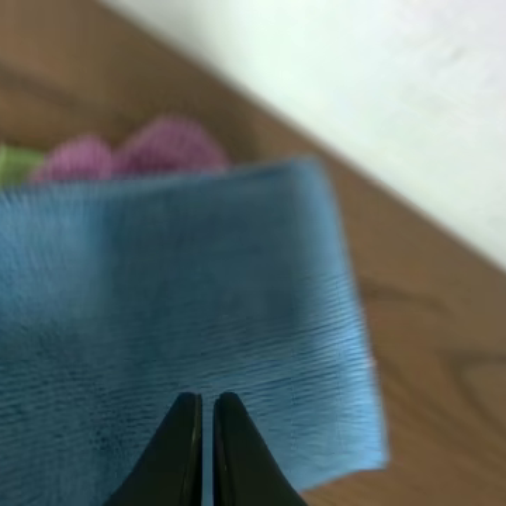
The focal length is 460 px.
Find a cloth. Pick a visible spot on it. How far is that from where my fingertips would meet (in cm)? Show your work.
Where the fingertips would meet: at (200, 415), depth ≈ 9.5 cm
Cloth: at (170, 146), depth ≈ 19.0 cm
Ahead = object depth - fingertip depth = 19.0 - 9.5 = 9.5 cm
Right of the fingertips ≈ -1.3 cm
Down from the fingertips ≈ -7.8 cm
Straight-line distance = √(ahead² + right² + down²) = √(9.5² + (-1.3)² + (-7.8)²) = 12.4 cm
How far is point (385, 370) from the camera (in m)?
0.313
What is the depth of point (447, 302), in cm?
35.2
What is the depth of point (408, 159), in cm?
33.5
